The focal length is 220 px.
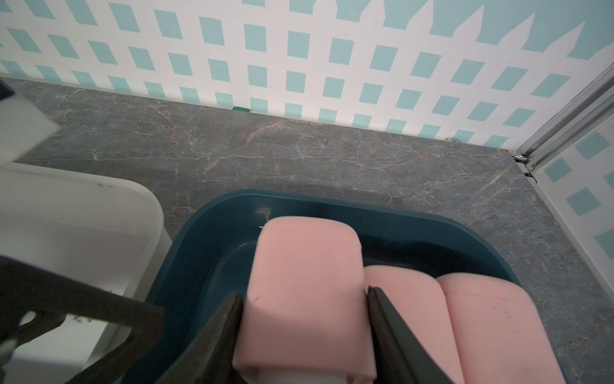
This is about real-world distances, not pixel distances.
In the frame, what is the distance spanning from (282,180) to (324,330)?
210 millimetres

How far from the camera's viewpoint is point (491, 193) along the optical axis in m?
0.297

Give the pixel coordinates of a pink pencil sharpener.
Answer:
[306, 265]

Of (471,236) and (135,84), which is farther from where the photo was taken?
(135,84)

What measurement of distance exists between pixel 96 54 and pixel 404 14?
46.6 centimetres

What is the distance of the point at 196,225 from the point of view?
0.532 feet

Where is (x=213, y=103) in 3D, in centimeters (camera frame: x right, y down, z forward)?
(-16.1, -13.8, 38.8)

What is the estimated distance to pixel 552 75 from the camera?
11.94 inches

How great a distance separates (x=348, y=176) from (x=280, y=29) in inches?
8.29

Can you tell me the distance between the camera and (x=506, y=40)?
280 millimetres

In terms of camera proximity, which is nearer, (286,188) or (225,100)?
(286,188)

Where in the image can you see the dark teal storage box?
(331, 204)

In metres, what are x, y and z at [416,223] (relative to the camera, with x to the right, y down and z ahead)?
(0.098, 0.030, 0.184)

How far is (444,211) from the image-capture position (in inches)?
10.63

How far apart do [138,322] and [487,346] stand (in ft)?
0.596

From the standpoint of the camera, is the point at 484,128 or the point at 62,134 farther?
the point at 484,128

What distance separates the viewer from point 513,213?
0.279 meters

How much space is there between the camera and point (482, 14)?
26.4cm

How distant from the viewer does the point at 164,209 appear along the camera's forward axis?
0.767 ft
